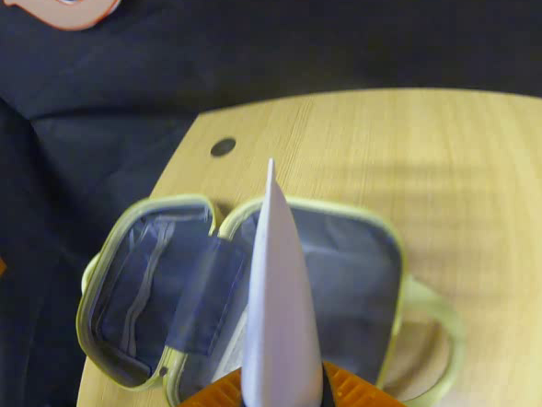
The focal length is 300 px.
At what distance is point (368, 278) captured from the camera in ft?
0.942

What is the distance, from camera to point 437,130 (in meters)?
0.416

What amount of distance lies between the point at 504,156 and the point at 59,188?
963 mm

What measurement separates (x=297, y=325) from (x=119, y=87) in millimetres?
618

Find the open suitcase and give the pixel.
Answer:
[243,285]

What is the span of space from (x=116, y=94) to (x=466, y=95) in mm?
685

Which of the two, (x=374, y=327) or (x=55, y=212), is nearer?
(x=374, y=327)

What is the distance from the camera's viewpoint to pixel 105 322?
0.369 meters

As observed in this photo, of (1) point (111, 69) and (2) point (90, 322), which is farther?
(1) point (111, 69)

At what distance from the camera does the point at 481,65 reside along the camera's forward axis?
0.348 m

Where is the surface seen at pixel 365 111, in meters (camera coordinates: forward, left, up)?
(0.500, -0.169, 0.194)

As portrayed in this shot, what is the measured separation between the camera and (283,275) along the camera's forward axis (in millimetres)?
110

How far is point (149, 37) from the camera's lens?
410 millimetres

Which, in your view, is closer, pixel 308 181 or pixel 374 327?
pixel 374 327

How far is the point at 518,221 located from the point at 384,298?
229 mm

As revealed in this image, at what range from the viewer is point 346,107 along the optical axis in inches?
20.75

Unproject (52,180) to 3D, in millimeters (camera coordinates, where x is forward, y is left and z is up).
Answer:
(621, 569, 88)

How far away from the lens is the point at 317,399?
0.304ft
